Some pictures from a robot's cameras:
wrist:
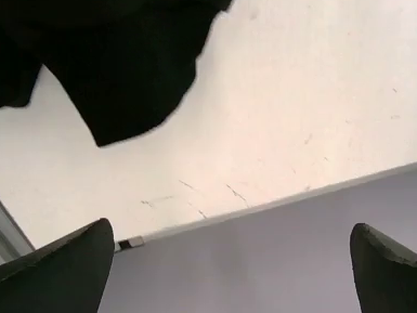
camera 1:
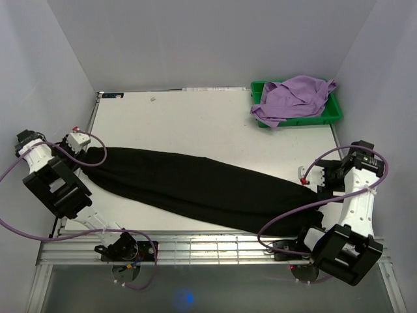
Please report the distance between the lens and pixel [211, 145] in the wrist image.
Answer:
Approx. 27.6 cm
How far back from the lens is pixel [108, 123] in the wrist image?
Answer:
Approx. 19.4 cm
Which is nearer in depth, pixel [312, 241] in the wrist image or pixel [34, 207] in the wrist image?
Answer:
Pixel [34, 207] in the wrist image
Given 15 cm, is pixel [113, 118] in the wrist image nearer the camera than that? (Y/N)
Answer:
N
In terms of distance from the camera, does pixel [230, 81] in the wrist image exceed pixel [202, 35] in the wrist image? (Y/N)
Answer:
Y
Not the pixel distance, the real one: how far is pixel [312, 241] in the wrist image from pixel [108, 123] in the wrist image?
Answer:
Approx. 20.9 cm
